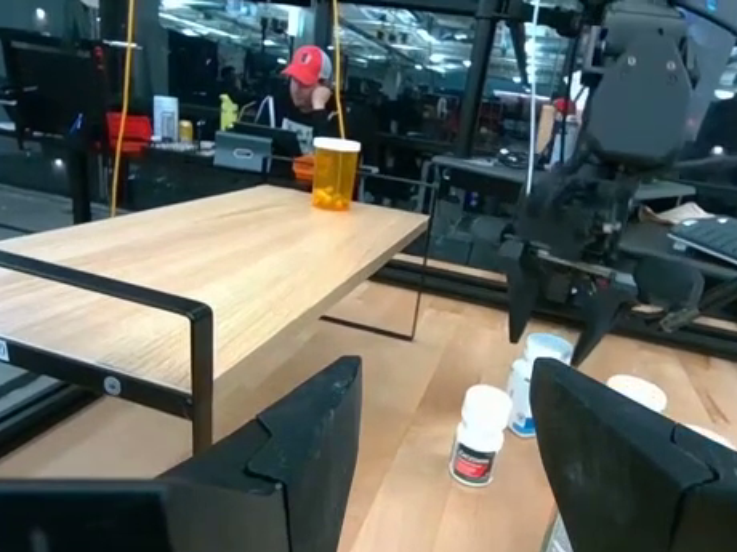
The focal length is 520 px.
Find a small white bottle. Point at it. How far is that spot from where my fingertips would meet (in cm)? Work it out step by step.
Where the fingertips would meet: pixel (450, 384), depth ≈ 11.0 cm
Small white bottle: pixel (487, 402), depth ≈ 36.5 cm
Ahead = object depth - fingertip depth = 36.5 - 11.0 = 25.5 cm
Right of the fingertips ≈ 5.0 cm
Down from the fingertips ≈ 5.7 cm
Total distance = √(ahead² + right² + down²) = √(25.5² + 5.0² + 5.7²) = 26.6 cm
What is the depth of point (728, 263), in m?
0.85
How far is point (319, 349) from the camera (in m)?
0.54
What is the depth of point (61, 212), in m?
3.26
